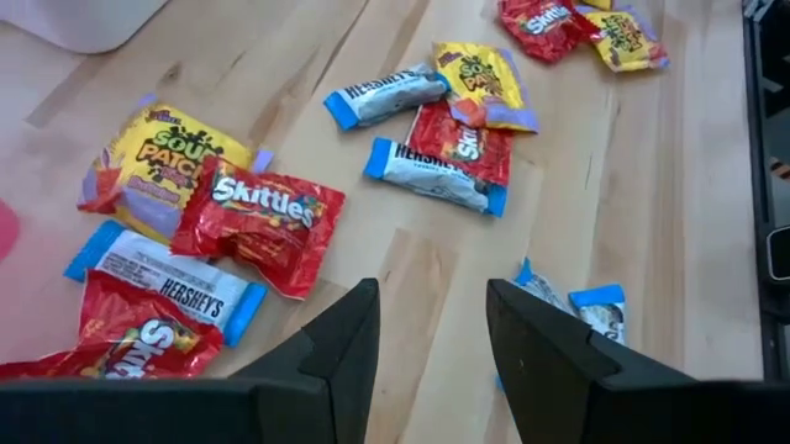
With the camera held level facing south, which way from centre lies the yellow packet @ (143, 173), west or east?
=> east
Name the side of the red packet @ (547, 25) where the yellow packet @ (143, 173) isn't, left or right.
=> right
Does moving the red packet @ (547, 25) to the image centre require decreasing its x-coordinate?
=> yes
